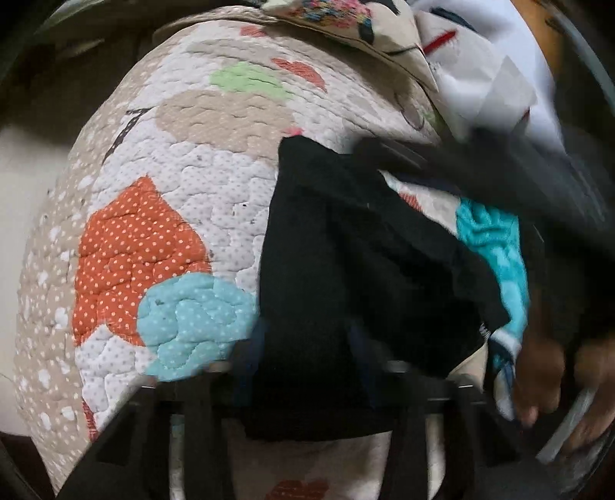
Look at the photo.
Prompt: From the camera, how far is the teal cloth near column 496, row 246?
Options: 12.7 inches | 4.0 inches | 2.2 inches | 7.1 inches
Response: 12.7 inches

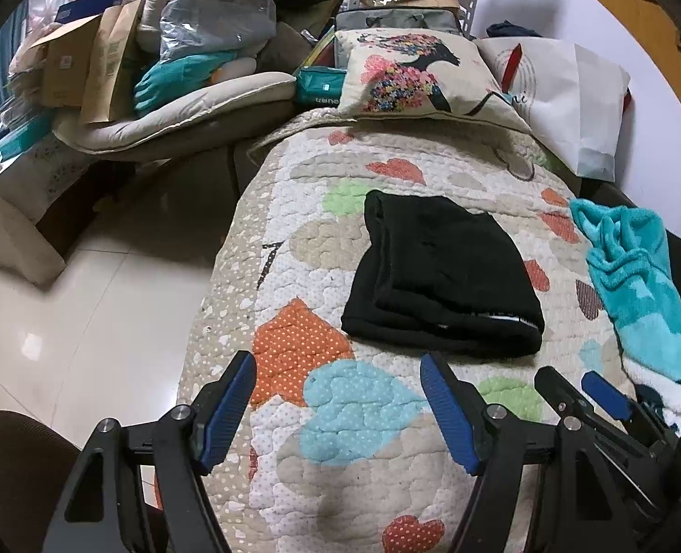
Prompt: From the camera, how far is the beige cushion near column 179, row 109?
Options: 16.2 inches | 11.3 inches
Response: 16.2 inches

